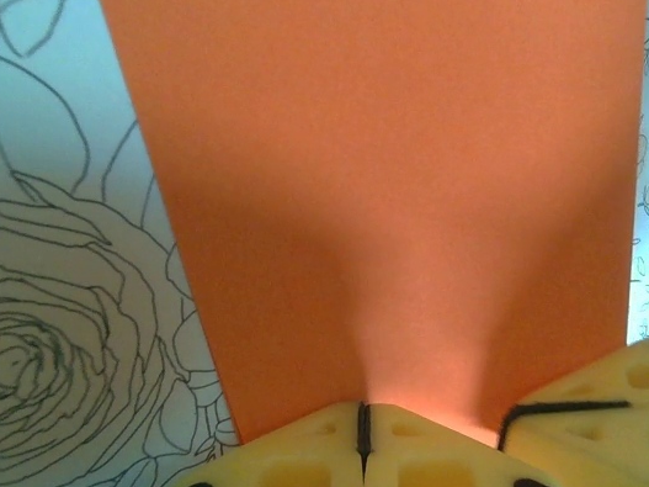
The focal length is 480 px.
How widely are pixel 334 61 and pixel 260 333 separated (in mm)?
44

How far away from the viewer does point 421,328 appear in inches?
3.77

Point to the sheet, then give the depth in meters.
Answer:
(386, 141), 0.081 meters

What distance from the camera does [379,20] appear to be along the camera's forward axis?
7.6 centimetres

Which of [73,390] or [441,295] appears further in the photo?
[441,295]

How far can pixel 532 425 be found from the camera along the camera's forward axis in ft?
0.274

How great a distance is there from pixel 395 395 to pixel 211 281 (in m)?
0.048

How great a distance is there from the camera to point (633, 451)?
6.9cm

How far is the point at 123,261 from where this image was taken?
6.3 centimetres

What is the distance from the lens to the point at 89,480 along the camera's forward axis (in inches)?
2.62

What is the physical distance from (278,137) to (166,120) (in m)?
0.016

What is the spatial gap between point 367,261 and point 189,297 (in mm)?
31

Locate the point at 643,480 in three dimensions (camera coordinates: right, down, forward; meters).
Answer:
(0.045, 0.033, 0.064)

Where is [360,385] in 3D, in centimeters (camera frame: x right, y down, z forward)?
(0.7, 2.7, 9.1)

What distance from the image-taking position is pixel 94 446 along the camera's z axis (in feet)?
0.217

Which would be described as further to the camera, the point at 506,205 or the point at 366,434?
the point at 506,205

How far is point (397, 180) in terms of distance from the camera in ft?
0.277

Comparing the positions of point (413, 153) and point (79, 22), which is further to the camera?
point (413, 153)
